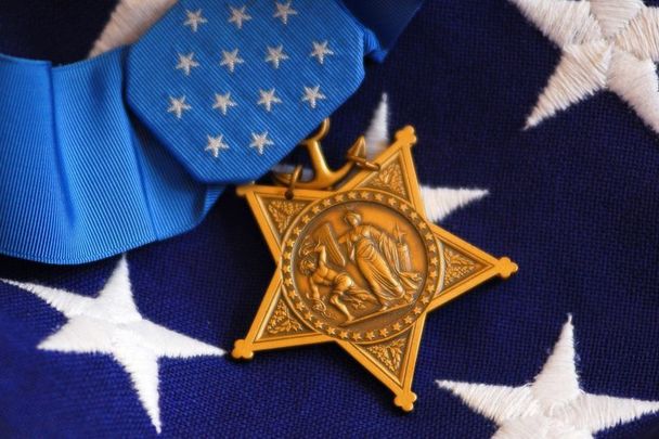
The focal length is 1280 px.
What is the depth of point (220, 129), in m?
0.25
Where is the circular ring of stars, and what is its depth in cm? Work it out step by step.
Position in the image: (420, 295)
Opposite edges: (282, 270), (442, 262)
Apparent size = √((442 - 282)² + (270 - 262)²) = 160 px
Physical size ≈ 3.1 cm
Distance = focal length × physical size / apparent size = 1280 × 3.1 / 160 = 24.8 cm
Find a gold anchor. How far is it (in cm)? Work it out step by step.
Position in the image: (322, 165)
Opposite edges: (275, 180), (365, 149)
Apparent size = √((365 - 275)² + (180 - 149)²) = 95 px
Physical size ≈ 1.9 cm
Distance = focal length × physical size / apparent size = 1280 × 1.9 / 95 = 25.6 cm
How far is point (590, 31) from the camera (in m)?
0.25
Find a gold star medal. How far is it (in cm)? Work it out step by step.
Position in the image: (358, 261)
Opposite edges: (304, 142), (414, 400)
Apparent size = √((414 - 304)² + (400 - 142)²) = 280 px
Physical size ≈ 5.3 cm
Distance = focal length × physical size / apparent size = 1280 × 5.3 / 280 = 24.2 cm
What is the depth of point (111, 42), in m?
0.26
